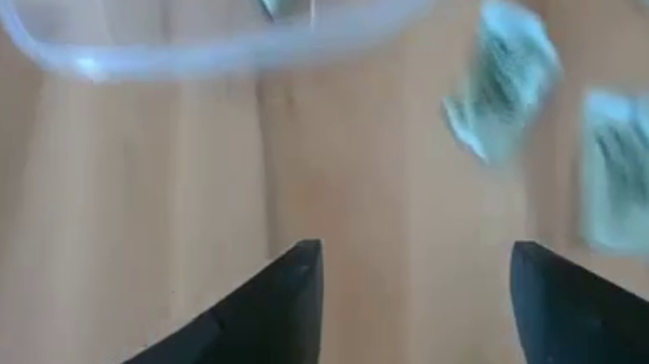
1. If you measured from the camera, would pixel <221, 317> or pixel <70, 253> be closer?
Pixel <221, 317>
2. Camera-to-pixel <171, 312> range in centimetres?
20.9 centimetres
3. Guess how far pixel <409, 114> is from the lens. [centimetres]
20.7 centimetres
4. Is pixel <31, 293> less than 10 centimetres from the camera?
Nope
